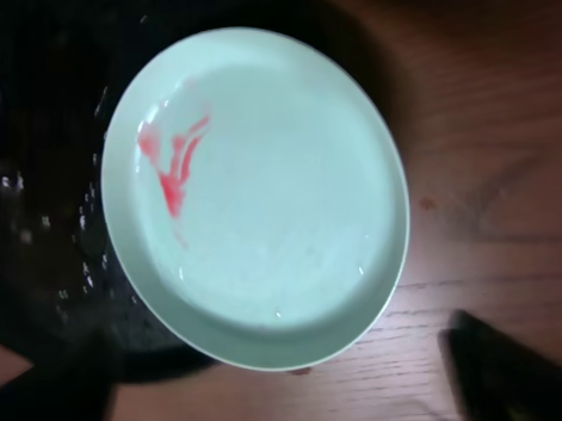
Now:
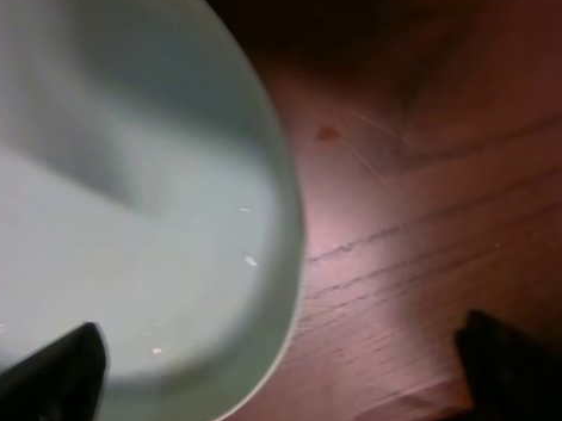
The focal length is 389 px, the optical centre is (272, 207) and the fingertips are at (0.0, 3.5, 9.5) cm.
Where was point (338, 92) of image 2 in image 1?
[442, 179]
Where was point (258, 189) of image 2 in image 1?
[378, 227]
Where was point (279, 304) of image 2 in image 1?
[372, 301]
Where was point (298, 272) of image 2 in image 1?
[392, 284]
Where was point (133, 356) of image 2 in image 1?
[262, 313]
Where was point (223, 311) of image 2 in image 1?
[330, 299]
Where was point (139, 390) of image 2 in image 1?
[257, 337]
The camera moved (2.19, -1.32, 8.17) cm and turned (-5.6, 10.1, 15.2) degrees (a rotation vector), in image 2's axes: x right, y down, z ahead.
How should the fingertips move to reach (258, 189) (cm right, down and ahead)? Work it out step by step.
In image 1: (378, 227)
Lens distortion: small
Corrected for the turn = (378, 227) rotated by (5.6, -10.1, -15.2) degrees = (304, 170)
Disparity in x = 304 − 258 = 46 px
Pixels from centre = 304 − 272 = 32 px
Depth = (focal length × move right − pixels from centre × move ahead) / disparity = (389 × 2.19 − 32 × 8.17) / 46 = (851.91 − 261.44) / 46 = 590.47 / 46 = 12.8 cm
Right of the camera = (x − centre x) × depth / focal length = (258 − 272) × 12.8 / 389 = -0.5 cm
Down from the camera = (y − centre y) × depth / focal length = (189 − 207) × 12.8 / 389 = -0.6 cm
From the fingertips = (right, down, depth) − fingertips = (-0.5, -0.6, 12.8) − (0.0, 3.5, 9.5) = (-0.5, -4.1, 3.3) cm
Is that point where the fingertips would close? no
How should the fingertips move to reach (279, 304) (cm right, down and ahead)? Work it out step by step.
In image 1: (372, 301)
Lens distortion: small
Corrected for the turn = (372, 301) rotated by (5.6, -10.1, -15.2) degrees = (316, 240)
Disparity in y = 240 − 304 = -64 px
Pixels from centre = 240 − 207 = 33 px
Depth = (focal length × move down − pixels from centre × move ahead) / disparity = (389 × (-1.32) − 33 × 8.17) / (-64) = (-513.48 − 269.61) / (-64) = -783.09 / (-64) = 12.2 cm
Right of the camera = (x − centre x) × depth / focal length = (279 − 272) × 12.2 / 389 = 0.2 cm
Down from the camera = (y − centre y) × depth / focal length = (304 − 207) × 12.2 / 389 = 3.0 cm
From the fingertips = (right, down, depth) − fingertips = (0.2, 3.0, 12.2) − (0.0, 3.5, 9.5) = (0.2, -0.5, 2.7) cm
Is that point where the fingertips would close? no
